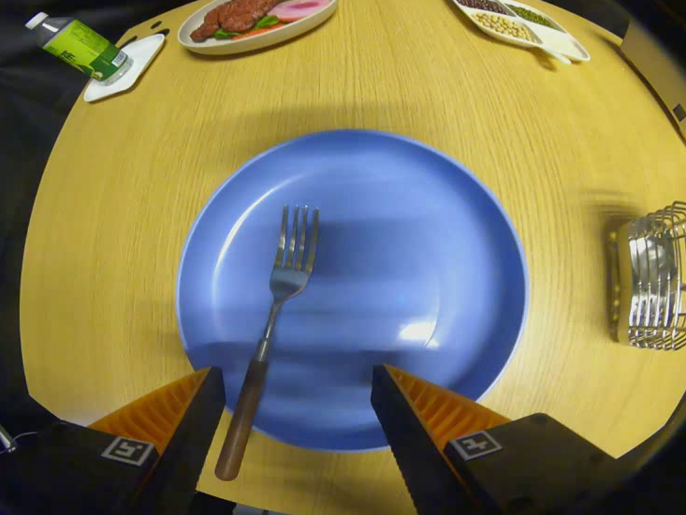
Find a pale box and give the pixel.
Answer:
(674,90)

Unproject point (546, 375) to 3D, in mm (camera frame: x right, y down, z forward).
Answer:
(140, 88, 158)

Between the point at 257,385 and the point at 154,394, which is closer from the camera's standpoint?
the point at 154,394

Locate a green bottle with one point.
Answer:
(86,49)

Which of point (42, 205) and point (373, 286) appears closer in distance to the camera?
point (373, 286)

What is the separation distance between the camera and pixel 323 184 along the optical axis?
191mm

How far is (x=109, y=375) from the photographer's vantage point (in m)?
0.197

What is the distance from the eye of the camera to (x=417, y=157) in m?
0.176

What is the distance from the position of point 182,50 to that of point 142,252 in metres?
0.309

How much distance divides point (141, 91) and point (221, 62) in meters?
0.111

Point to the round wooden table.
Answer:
(114, 235)

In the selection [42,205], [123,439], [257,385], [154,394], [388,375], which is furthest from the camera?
[42,205]

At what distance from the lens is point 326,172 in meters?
0.192

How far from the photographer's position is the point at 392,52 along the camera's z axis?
21.7 cm

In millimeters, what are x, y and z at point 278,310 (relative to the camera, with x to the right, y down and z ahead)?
(-39, 37, 181)

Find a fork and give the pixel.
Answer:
(272, 309)

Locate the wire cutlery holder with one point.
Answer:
[671, 278]

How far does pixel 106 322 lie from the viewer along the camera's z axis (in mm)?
204

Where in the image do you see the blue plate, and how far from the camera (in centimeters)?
(421, 217), 18.2 centimeters

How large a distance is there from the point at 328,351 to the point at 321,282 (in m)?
0.048

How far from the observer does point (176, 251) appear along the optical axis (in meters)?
0.205

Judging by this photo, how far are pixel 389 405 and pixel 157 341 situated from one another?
0.178 m

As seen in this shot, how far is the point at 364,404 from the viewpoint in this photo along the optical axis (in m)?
0.166
